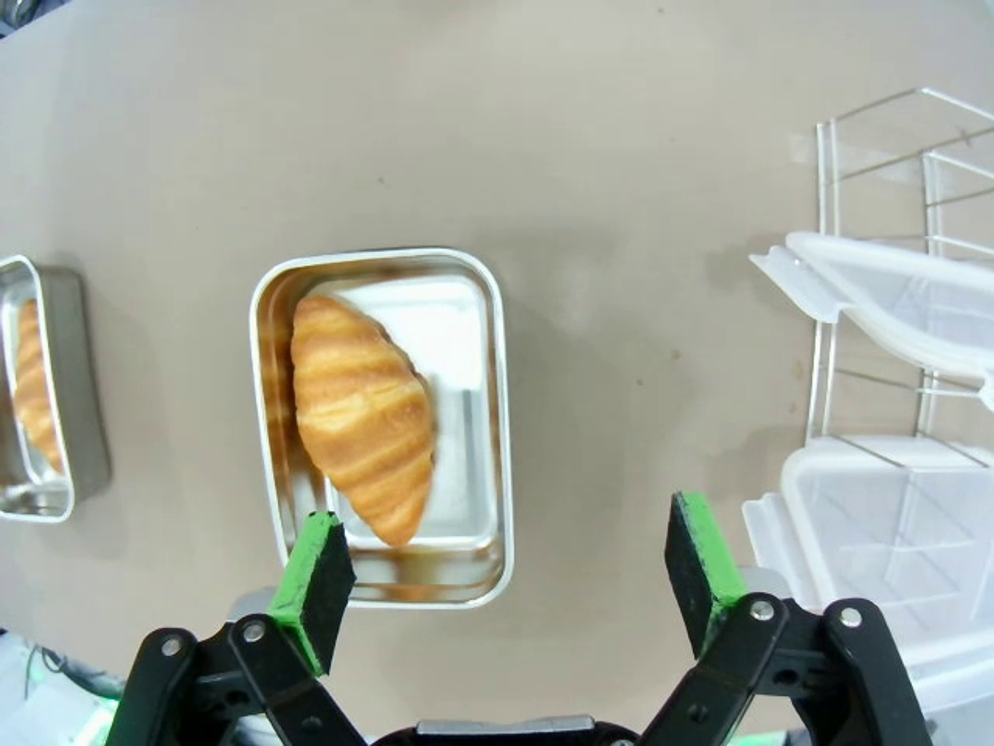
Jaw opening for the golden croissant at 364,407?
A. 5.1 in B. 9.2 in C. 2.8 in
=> C.
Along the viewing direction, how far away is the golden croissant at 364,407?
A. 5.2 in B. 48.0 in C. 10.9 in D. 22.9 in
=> C.
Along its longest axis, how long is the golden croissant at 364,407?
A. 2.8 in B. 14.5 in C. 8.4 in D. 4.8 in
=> D.
